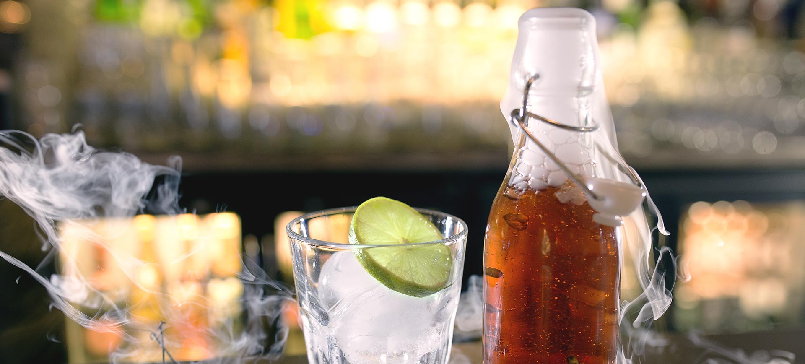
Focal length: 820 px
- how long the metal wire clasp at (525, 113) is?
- 6.3 centimetres
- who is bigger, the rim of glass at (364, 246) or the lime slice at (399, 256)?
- The rim of glass
